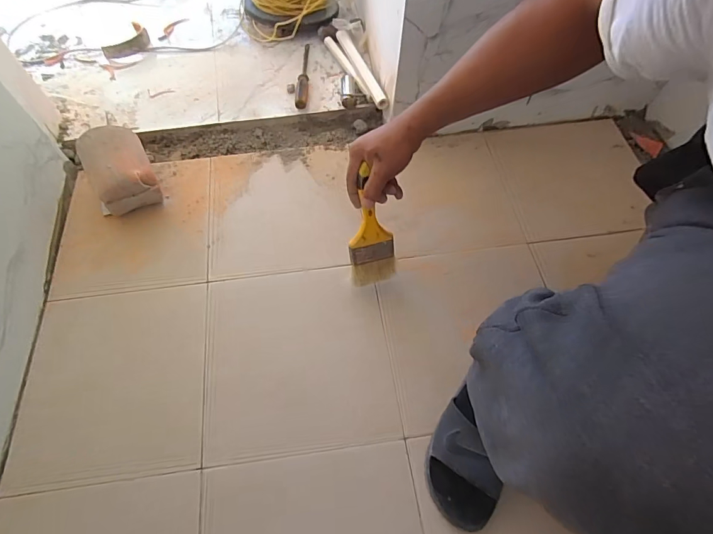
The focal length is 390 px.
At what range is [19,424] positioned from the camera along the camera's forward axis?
56.6cm

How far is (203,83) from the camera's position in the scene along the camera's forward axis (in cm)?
88.4

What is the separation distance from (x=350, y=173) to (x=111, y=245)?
48.1 cm

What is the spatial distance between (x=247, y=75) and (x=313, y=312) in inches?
23.22

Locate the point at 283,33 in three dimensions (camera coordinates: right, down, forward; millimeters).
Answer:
(-173, -550, 906)

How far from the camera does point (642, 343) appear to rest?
18.5 cm

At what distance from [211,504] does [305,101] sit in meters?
0.741

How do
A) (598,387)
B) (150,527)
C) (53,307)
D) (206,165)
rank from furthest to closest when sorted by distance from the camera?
(206,165) > (53,307) > (150,527) > (598,387)

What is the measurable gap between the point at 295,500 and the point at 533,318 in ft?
1.466

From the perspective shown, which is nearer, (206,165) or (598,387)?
(598,387)

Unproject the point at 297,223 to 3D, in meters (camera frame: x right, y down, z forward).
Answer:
(-0.116, -0.086, 0.762)

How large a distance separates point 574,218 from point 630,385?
2.247 ft

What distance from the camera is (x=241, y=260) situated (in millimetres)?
711

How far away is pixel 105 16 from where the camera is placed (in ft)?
3.299

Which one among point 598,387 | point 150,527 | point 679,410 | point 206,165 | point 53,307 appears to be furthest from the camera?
point 206,165

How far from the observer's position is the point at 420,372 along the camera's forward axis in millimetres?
644

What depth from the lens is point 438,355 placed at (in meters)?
0.660

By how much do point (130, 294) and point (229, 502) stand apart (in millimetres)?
380

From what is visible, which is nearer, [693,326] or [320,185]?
[693,326]

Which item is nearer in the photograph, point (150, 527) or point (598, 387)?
point (598, 387)

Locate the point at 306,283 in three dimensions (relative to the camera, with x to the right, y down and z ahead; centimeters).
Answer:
(-9.2, 2.9, 70.5)

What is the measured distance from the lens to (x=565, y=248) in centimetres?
73.5

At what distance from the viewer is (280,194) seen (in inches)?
30.82
